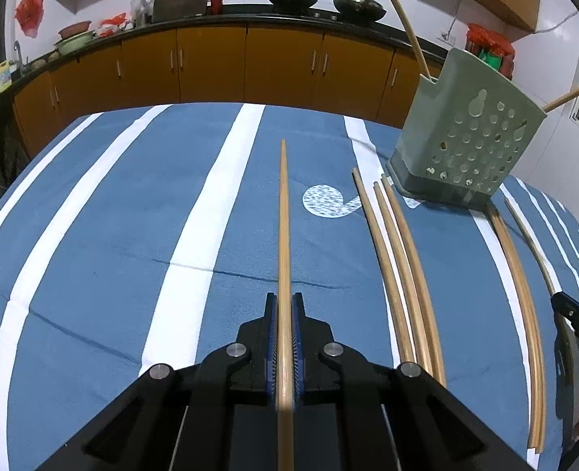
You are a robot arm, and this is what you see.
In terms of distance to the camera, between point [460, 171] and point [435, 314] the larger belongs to point [460, 171].
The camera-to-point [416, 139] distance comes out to 18.7cm.
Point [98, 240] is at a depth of 13.9cm.
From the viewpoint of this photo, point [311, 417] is 9.6cm away.
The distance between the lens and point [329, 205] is 19.0cm.
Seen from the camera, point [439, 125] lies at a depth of 15.7cm.
